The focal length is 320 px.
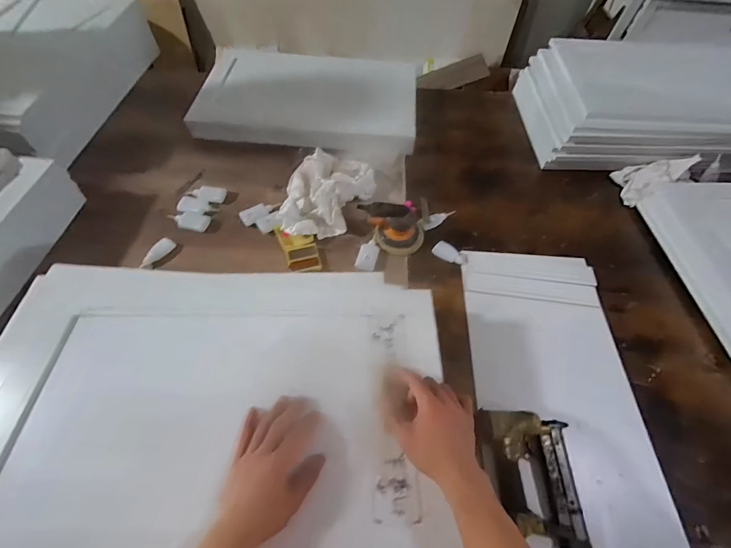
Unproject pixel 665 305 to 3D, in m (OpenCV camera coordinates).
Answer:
(0.647, 0.068, 0.701)

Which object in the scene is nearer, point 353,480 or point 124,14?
point 353,480

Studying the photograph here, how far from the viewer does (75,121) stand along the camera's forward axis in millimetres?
875

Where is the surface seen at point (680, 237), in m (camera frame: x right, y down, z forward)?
(0.761, -0.089, 0.785)

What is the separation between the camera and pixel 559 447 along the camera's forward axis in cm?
53.0

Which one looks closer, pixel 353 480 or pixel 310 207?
pixel 353 480

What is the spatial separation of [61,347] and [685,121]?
5.633 feet

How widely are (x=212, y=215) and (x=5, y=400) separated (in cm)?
50.5

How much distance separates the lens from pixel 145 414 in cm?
48.4

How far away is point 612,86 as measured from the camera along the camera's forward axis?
115.8cm

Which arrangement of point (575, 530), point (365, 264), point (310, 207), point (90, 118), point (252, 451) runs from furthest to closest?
1. point (90, 118)
2. point (310, 207)
3. point (365, 264)
4. point (575, 530)
5. point (252, 451)

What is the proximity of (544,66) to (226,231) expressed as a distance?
105.9cm

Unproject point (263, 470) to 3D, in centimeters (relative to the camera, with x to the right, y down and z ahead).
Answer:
(-12.5, 24.3, 39.9)

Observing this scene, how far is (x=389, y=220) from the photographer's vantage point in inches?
29.01

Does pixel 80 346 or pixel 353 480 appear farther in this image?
pixel 80 346

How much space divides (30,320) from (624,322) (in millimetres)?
1110

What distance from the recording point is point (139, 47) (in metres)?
1.074

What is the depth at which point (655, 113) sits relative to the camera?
111.3 cm

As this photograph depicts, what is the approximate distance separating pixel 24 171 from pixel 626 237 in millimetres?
1419

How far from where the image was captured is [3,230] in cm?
61.5

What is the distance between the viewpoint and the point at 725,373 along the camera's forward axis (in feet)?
2.048

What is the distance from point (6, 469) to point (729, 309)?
1281 millimetres

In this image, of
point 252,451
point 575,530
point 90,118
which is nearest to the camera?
point 252,451
